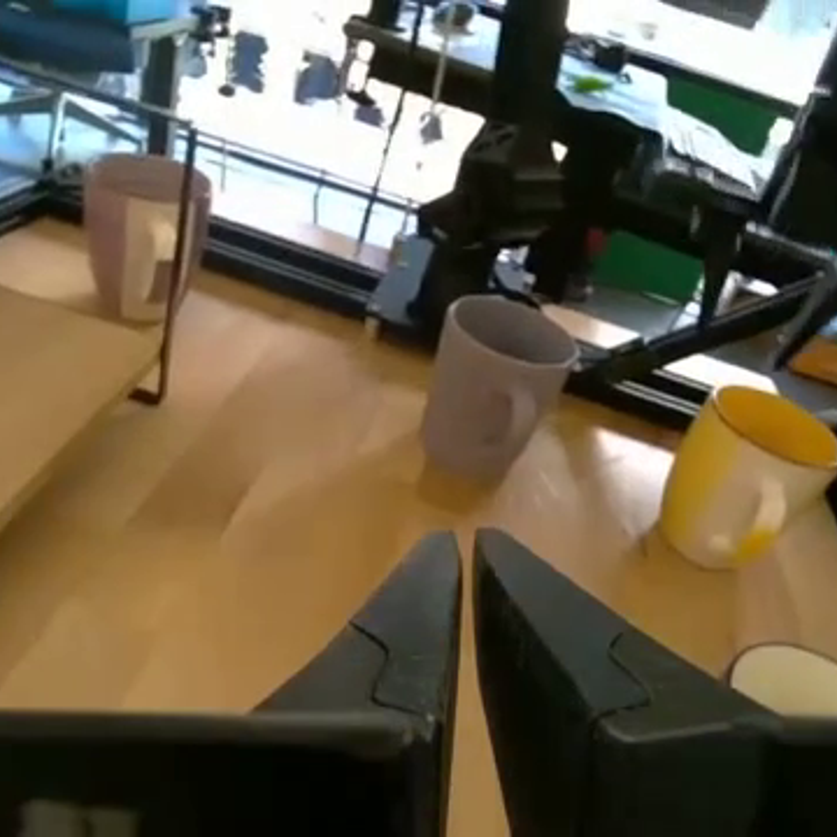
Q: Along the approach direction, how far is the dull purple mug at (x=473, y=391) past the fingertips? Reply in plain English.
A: 14 inches in the pointing direction.
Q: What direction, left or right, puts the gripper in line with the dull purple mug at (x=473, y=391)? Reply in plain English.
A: Easy: right.
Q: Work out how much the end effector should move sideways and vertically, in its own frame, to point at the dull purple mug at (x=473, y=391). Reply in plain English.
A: Shift 2 inches right and 3 inches down.
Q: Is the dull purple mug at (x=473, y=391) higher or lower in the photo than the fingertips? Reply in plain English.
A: In the photo, the dull purple mug at (x=473, y=391) appears higher than the fingertips.
